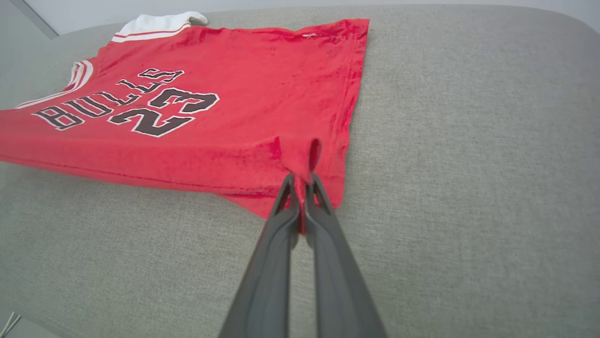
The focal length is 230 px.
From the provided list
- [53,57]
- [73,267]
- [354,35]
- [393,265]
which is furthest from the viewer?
[53,57]

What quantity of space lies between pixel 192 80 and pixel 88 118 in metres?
0.118

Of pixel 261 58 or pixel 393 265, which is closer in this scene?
pixel 393 265

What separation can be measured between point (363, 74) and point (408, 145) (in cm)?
10.2

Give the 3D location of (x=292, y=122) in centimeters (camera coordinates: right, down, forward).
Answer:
(-0.6, -4.2, 22.2)

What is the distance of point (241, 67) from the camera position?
11.36 inches

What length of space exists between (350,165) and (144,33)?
1.339 feet

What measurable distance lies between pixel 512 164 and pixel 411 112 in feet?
0.308

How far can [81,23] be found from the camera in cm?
71.4

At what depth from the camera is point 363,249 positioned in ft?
0.569

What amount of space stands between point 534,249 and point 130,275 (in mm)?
321

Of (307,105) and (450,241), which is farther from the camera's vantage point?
(307,105)

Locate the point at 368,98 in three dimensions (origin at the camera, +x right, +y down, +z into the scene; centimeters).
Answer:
(7.2, -7.1, 23.8)

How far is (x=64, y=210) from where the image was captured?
9.05 inches

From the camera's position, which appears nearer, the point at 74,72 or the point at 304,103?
the point at 304,103

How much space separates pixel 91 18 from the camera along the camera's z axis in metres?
0.686

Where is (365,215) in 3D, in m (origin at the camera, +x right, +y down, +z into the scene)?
(0.054, 0.040, 0.183)

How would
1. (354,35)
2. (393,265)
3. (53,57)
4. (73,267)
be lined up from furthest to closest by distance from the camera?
(53,57) > (354,35) > (73,267) > (393,265)

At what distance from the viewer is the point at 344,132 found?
21.4 centimetres

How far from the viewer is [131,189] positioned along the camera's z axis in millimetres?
225

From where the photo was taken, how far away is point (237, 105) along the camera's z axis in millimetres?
245

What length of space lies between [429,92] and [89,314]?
0.378m

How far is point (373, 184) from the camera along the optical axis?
0.633 feet
